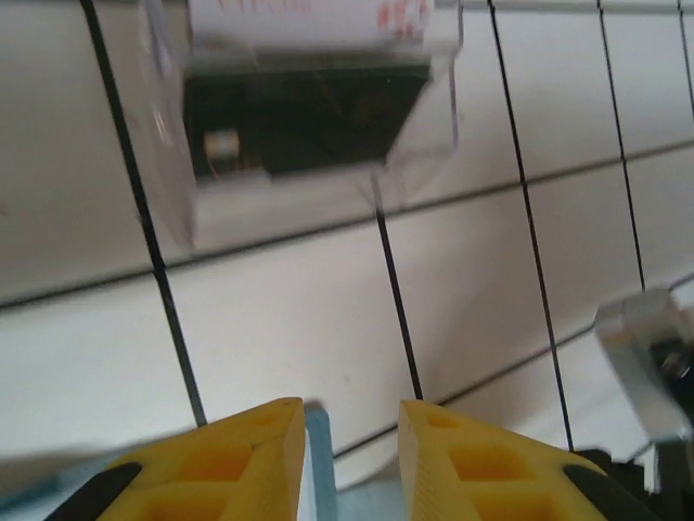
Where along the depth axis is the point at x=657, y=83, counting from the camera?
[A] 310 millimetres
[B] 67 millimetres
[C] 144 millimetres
[A] 310 millimetres
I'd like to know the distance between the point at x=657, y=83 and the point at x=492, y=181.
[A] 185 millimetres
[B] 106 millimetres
[A] 185 millimetres
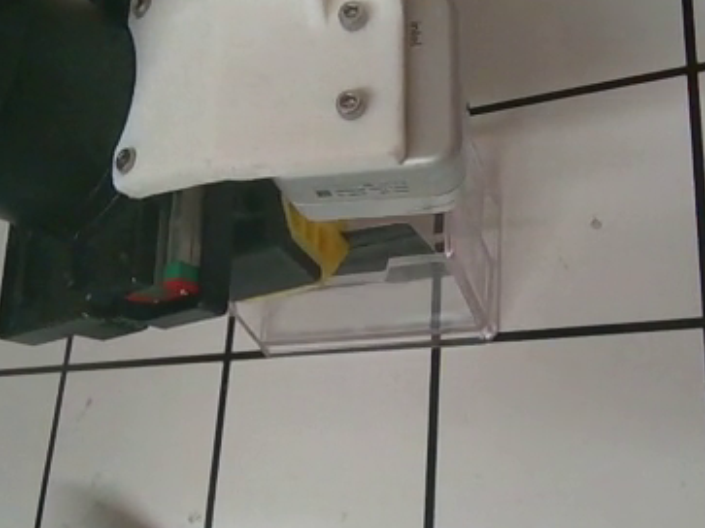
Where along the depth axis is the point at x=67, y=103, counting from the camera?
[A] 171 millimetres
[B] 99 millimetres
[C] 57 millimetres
[A] 171 millimetres
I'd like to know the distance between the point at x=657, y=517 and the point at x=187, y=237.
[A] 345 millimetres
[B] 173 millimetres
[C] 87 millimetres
[B] 173 millimetres
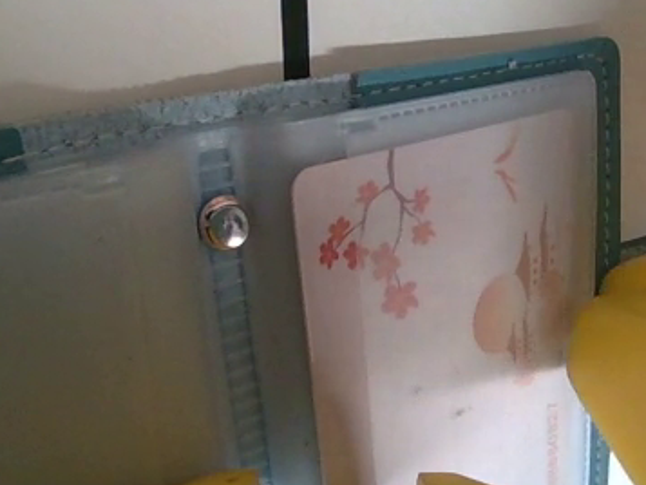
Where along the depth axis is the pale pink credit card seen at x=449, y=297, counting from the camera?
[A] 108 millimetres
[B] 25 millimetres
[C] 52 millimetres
[A] 108 millimetres
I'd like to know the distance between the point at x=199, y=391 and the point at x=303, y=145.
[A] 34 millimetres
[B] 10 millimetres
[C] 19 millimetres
[A] 34 millimetres
